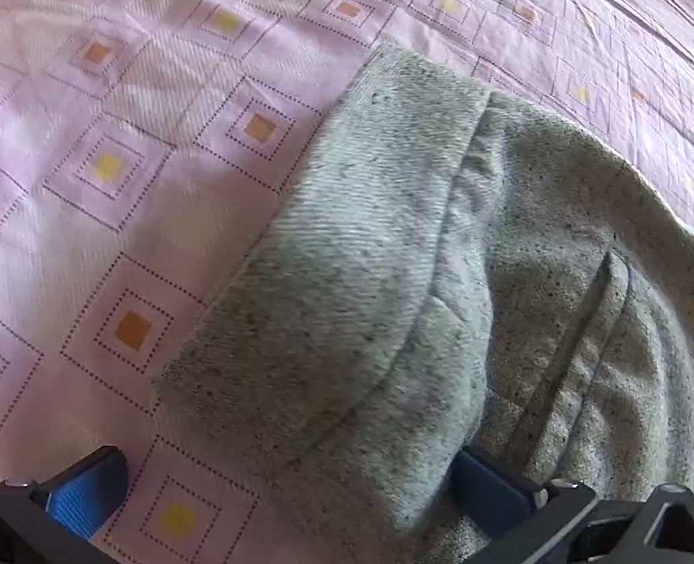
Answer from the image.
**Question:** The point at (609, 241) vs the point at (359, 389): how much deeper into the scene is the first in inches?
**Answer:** It's 2.0 inches farther away.

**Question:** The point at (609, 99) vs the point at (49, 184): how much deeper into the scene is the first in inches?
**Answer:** It's 3.5 inches farther away.

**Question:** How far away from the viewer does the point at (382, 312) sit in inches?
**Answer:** Maybe 4.6 inches.

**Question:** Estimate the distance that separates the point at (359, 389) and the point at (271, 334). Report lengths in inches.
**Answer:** Roughly 1.0 inches in a straight line.

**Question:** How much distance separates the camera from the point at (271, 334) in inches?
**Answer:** 4.5 inches, roughly.

